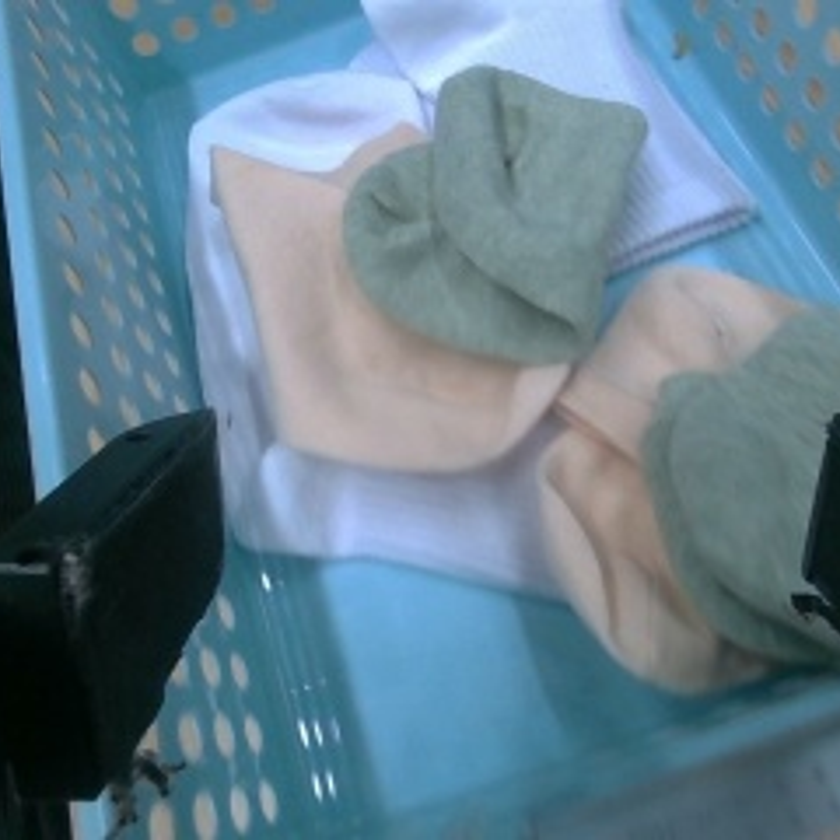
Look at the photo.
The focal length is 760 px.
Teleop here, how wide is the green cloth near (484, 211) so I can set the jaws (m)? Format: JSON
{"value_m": 0.070}

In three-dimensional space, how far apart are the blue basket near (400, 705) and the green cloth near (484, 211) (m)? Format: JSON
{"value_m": 0.130}

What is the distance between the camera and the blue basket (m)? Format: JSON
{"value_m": 0.195}

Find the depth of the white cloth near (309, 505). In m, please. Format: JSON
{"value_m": 0.205}

